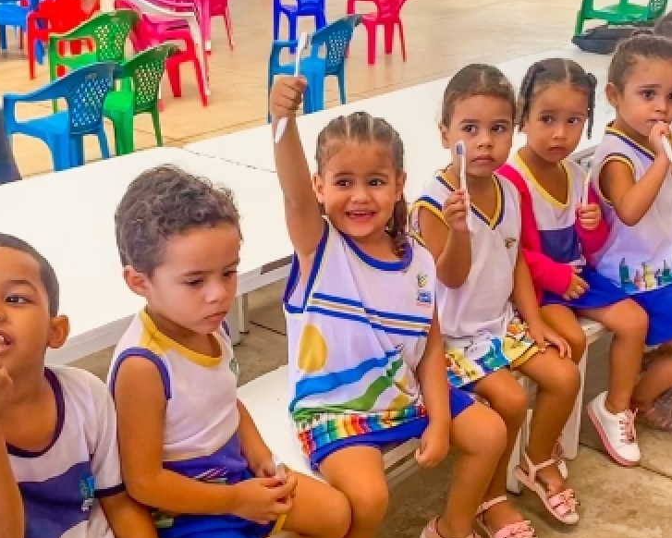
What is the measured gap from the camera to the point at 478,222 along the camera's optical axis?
243cm

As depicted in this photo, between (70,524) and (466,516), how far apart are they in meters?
1.03

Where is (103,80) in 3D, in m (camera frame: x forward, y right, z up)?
(4.36, -1.04, 0.84)

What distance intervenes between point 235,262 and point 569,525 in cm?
131

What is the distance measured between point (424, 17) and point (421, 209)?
8.22 meters

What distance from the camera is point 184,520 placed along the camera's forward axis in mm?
1752

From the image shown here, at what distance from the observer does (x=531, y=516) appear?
257cm

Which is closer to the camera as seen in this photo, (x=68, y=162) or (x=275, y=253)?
(x=275, y=253)

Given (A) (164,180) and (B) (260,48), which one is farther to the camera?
(B) (260,48)

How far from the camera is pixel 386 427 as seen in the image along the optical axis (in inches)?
83.3

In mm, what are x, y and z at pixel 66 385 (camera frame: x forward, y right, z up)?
(1613, -453, -195)

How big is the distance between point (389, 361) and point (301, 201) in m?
0.42

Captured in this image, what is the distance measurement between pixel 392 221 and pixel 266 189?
819mm

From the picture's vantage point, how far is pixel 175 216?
5.58ft

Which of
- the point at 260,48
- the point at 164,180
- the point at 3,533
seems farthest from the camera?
the point at 260,48

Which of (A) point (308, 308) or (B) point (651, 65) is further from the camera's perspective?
(B) point (651, 65)

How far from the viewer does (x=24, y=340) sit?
57.9 inches

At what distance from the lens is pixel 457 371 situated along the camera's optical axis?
2.39 m

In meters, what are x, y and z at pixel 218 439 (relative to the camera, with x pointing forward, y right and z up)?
(1.81, -0.22, -0.32)

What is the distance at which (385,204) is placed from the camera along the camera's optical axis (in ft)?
6.72

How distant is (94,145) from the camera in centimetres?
607

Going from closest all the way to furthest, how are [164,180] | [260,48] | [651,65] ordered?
[164,180] < [651,65] < [260,48]

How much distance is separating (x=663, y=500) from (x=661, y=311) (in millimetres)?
562
